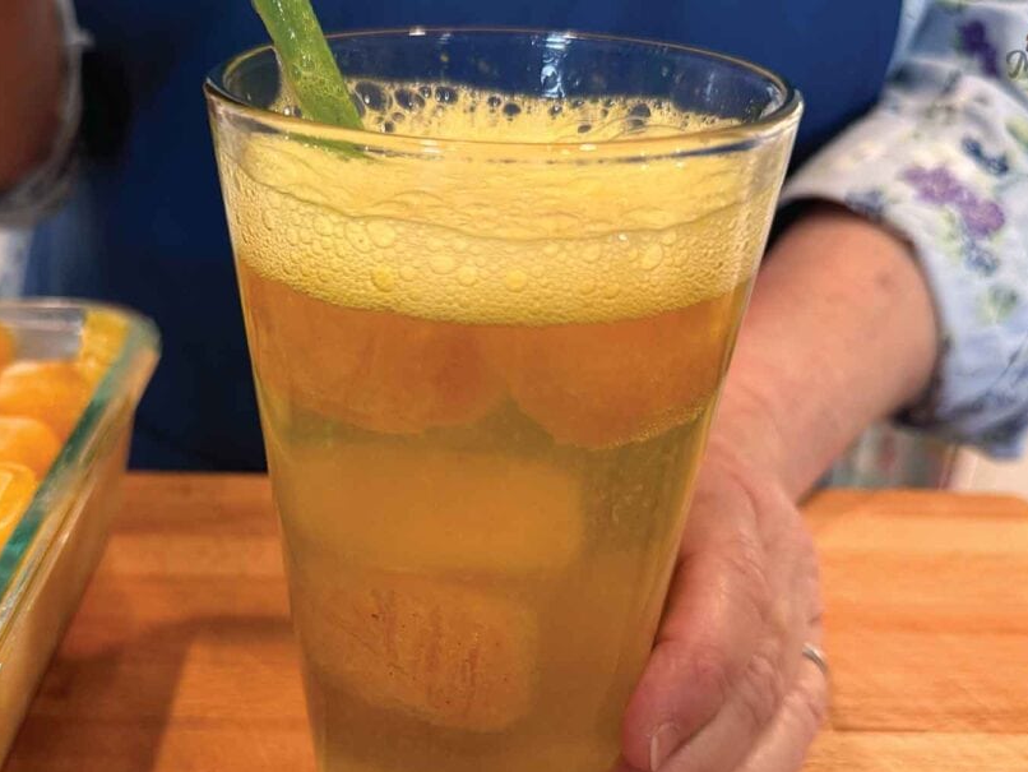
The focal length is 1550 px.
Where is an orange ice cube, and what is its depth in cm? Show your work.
Position in the image: (431, 508)
Edge pixels: (272, 488), (582, 523)
Size in pixels = √((582 - 272)² + (523 - 488)²) = 312 px
Actual size ≈ 5.1 cm
Depth = focal length × actual size / size in pixels = 1550 × 5.1 / 312 = 25.3 cm
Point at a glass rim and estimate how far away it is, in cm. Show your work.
Position in the image: (615, 146)
Edge pixels: (207, 95), (799, 114)
Size in pixels = √((799 - 207)² + (114 - 95)²) = 592 px
Actual size ≈ 8.7 cm
Depth = focal length × actual size / size in pixels = 1550 × 8.7 / 592 = 22.8 cm
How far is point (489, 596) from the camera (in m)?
0.257
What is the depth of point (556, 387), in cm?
23.9
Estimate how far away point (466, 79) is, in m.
0.303
